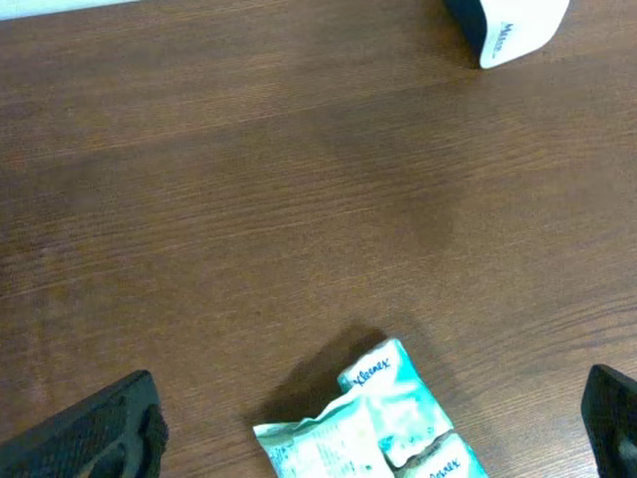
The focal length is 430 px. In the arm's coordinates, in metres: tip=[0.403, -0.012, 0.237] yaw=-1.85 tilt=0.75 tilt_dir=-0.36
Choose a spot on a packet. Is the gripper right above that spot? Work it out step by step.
Packet: at (406, 412)
Where the gripper would land: (348, 377)
Error right in the picture ~ 0.042 m
Error up in the picture ~ -0.022 m
Picture right, in the arm's axes = (cos(yaw), sin(yaw)) = (cos(-1.85), sin(-1.85)) = (-0.276, -0.961)
Picture up, in the arm's axes = (-sin(yaw), cos(yaw)) = (0.961, -0.276)
Move = error right * picture right + error up * picture up = 0.042 * (-0.276, -0.961) + (-0.022) * (0.961, -0.276) = (-0.033, -0.034) m
Goal = tip + move = (0.403, -0.012) + (-0.033, -0.034) = (0.370, -0.046) m
Distance to move = sqrt((-0.033)**2 + (-0.034)**2) = 0.047 m
Lined up (within 0.02 m)? 0.047 >= 0.02, so no
